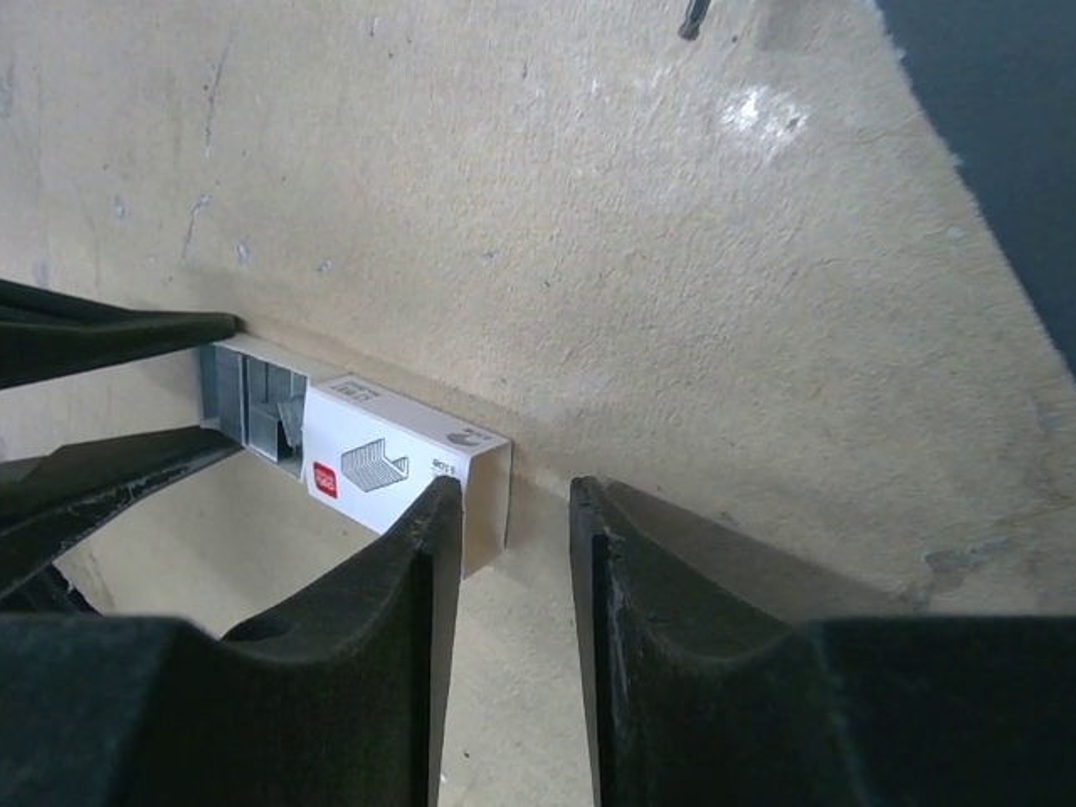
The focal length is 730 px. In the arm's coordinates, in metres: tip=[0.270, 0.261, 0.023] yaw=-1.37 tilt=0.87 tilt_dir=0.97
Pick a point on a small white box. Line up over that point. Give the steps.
Small white box: at (382, 444)
Going straight down, the gripper lands at: (551, 471)
Error right in the picture ~ -0.036 m
Error up in the picture ~ 0.002 m
Picture right, in the arm's axes = (cos(yaw), sin(yaw)) = (cos(-1.37), sin(-1.37)) = (0.199, -0.980)
Picture up, in the arm's axes = (-sin(yaw), cos(yaw)) = (0.980, 0.199)
Move = error right * picture right + error up * picture up = -0.036 * (0.199, -0.980) + 0.002 * (0.980, 0.199) = (-0.005, 0.036) m
Target = tip + move = (0.270, 0.261) + (-0.005, 0.036) = (0.265, 0.297) m
Length of the move = sqrt((-0.005)**2 + 0.036**2) = 0.036 m
Lined up already (within 0.02 m)? 0.036 >= 0.02, so no
